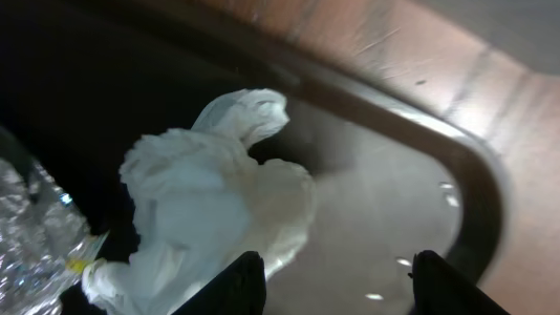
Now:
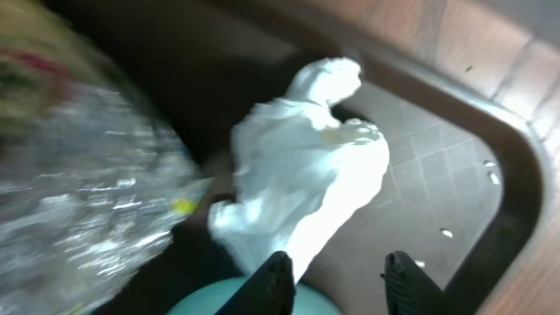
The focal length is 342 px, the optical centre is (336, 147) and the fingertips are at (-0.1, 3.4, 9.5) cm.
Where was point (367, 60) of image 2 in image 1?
[300, 79]
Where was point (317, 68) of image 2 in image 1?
[231, 101]
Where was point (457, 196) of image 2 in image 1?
[412, 223]
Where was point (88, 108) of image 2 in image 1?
out of view
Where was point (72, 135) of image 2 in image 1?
out of view
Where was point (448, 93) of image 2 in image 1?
[395, 114]
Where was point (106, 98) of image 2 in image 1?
out of view
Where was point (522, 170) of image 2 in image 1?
[480, 190]
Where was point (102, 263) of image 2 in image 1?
out of view
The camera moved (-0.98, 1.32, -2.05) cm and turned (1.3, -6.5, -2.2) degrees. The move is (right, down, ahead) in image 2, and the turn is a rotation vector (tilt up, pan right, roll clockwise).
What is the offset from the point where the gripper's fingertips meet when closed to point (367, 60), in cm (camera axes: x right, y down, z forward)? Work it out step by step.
Same point in image 1: (300, 79)
Lens distortion: small
Corrected for the turn = (300, 79) rotated by (-1.3, 6.5, 2.2) degrees = (341, 87)
Disparity in y = 87 - 60 = 27 px
Pixels from centre = 87 - 147 = -60 px
Depth = (focal length × move down - pixels from centre × move ahead) / disparity = (342 × 1.32 - (-60) × (-2.05)) / 27 = (451.44 - 123) / 27 = 328.44 / 27 = 12.2 cm
Right of the camera = (x - centre x) × depth / focal length = (367 - 336) × 12.2 / 342 = 1.1 cm
Down from the camera = (y - centre y) × depth / focal length = (60 - 147) × 12.2 / 342 = -3.1 cm
From the fingertips = (right, down, depth) - fingertips = (1.1, -3.1, 12.2) - (-0.1, 3.4, 9.5) = (1.2, -6.5, 2.7) cm
Between the fingers? no
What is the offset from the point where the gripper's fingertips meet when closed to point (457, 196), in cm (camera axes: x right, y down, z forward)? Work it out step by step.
Same point in image 1: (412, 223)
Lens distortion: small
Corrected for the turn = (412, 223) rotated by (-1.3, 6.5, 2.2) degrees = (451, 238)
Disparity in y = 238 - 196 = 42 px
Pixels from centre = 238 - 147 = 91 px
Depth = (focal length × move down - pixels from centre × move ahead) / disparity = (342 × 1.32 - 91 × (-2.05)) / 42 = (451.44 - (-186.55)) / 42 = 637.99 / 42 = 15.2 cm
Right of the camera = (x - centre x) × depth / focal length = (457 - 336) × 15.2 / 342 = 5.4 cm
Down from the camera = (y - centre y) × depth / focal length = (196 - 147) × 15.2 / 342 = 2.2 cm
From the fingertips = (right, down, depth) - fingertips = (5.4, 2.2, 15.2) - (-0.1, 3.4, 9.5) = (5.5, -1.2, 5.7) cm
Between the fingers? no
